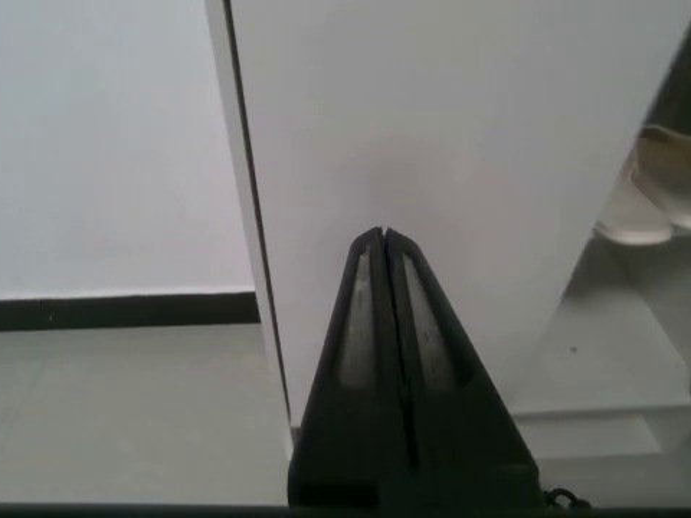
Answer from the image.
**Give me the range from the camera to the spot at (294, 144). Answer in cm.**
Depth: 24.8 cm.

**Which sits closer to the camera, the spot at (104, 386) or the spot at (7, 179), in this frame?**
The spot at (7, 179) is closer.

**Check whether the spot at (455, 112) lies at a greater depth than the spot at (64, 330). Yes or no?**
no

**What's the depth to the spot at (19, 238), in cm?**
Looks like 59.3 cm.

**Find the depth of the spot at (246, 180). Answer in cm.**
Roughly 25.6 cm.

**Measure how far the spot at (7, 179) and the spot at (64, 330) are from each other. Answer in cm.**
Around 25.4 cm.

